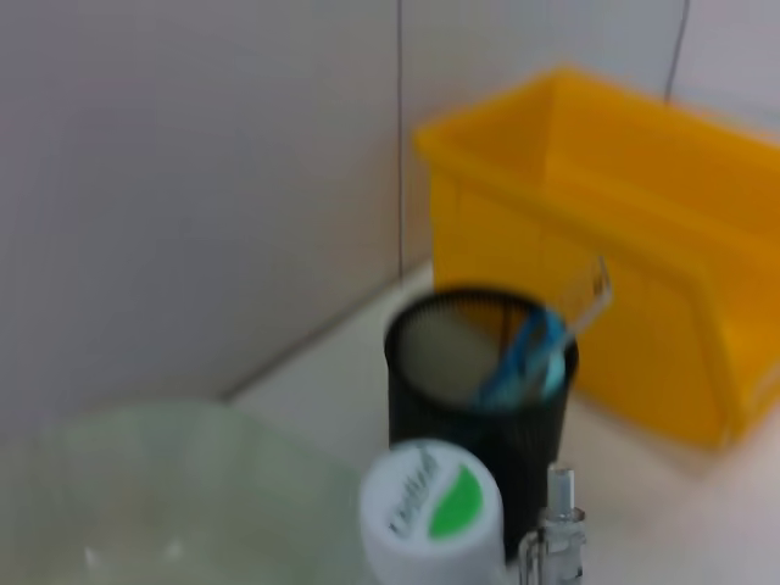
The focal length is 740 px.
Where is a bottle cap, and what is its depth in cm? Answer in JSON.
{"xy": [432, 505], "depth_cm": 16.9}
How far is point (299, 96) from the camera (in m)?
0.39
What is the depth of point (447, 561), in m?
0.16
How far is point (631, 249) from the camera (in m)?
0.35
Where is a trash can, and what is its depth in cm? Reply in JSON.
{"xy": [634, 243], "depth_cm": 34.6}
